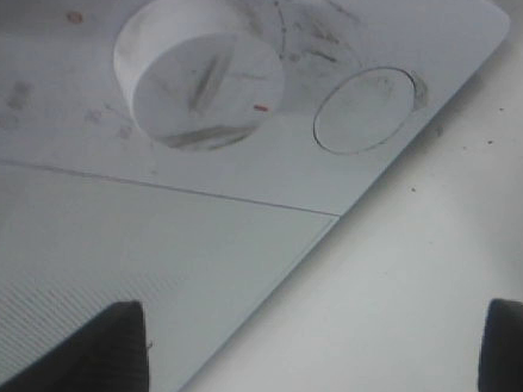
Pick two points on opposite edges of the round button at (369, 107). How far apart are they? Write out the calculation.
True span: about 3.3 cm
Edges: (322, 146), (409, 76)
Span in pixels = sqrt((409 - 322)^2 + (146 - 76)^2) = 112 px
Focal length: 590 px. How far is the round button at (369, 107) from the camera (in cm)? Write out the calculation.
Distance from the camera = focal length * true span / span in pixels = 590 * 3.3 / 112 = 17.4 cm
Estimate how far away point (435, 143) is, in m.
0.216
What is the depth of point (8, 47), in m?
0.121
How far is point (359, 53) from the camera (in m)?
0.159
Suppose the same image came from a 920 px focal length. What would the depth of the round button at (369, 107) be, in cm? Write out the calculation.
Distance from the camera = focal length * true span / span in pixels = 920 * 3.3 / 112 = 27.1 cm
